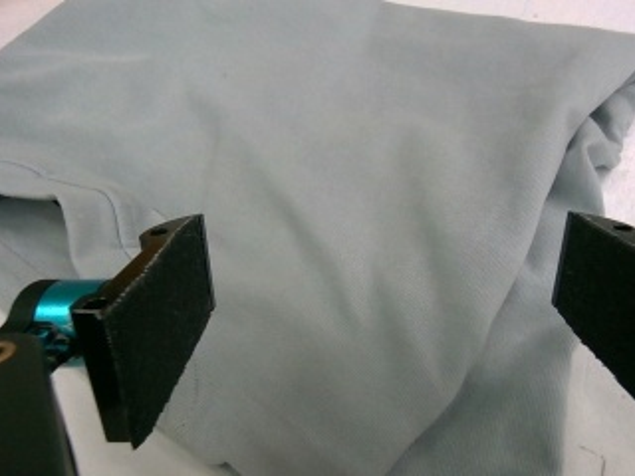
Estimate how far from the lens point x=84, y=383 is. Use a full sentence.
Point x=84, y=383 appears at a camera distance of 5.4 inches.

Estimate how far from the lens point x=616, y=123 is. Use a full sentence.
Point x=616, y=123 appears at a camera distance of 7.0 inches.

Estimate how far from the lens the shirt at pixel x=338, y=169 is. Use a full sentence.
The shirt at pixel x=338, y=169 appears at a camera distance of 7.4 inches.

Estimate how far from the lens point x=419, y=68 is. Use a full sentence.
Point x=419, y=68 appears at a camera distance of 8.7 inches.

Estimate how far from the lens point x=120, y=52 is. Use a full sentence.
Point x=120, y=52 appears at a camera distance of 9.7 inches.

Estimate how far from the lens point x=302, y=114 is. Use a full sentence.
Point x=302, y=114 appears at a camera distance of 8.4 inches.

